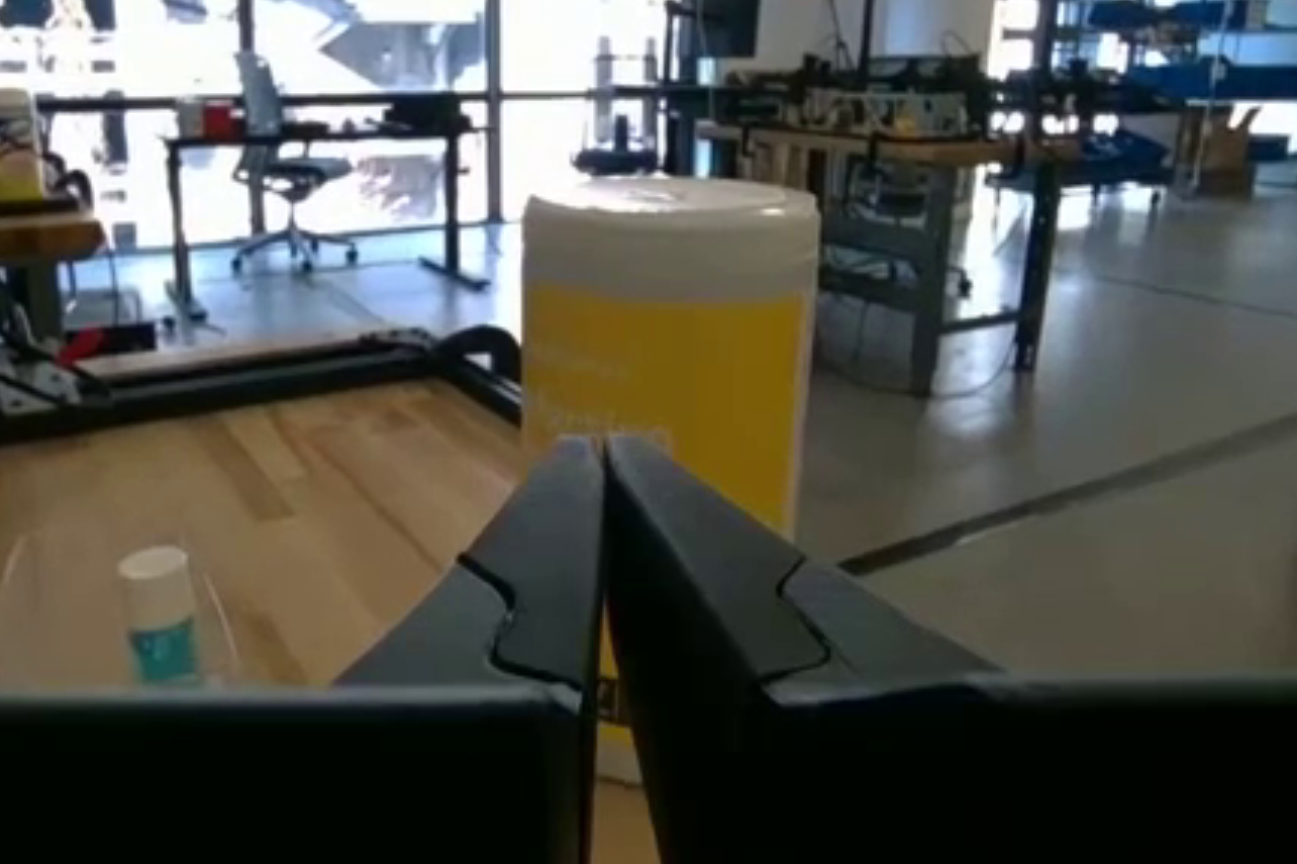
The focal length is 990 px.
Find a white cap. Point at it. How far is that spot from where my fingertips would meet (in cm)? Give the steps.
Where the fingertips would meet: pixel (618, 488), depth ~ 10.9 cm
White cap: pixel (159, 601), depth ~ 32.9 cm
Ahead = object depth - fingertip depth = 32.9 - 10.9 = 22.0 cm
Right of the fingertips ~ -13.1 cm
Down from the fingertips ~ 7.6 cm
Straight-line distance = sqrt(ahead**2 + right**2 + down**2) = sqrt(22.0**2 + (-13.1)**2 + 7.6**2) = 26.7 cm
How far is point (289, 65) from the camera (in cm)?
476.7
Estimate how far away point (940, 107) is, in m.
3.370
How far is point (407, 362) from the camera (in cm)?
82.4
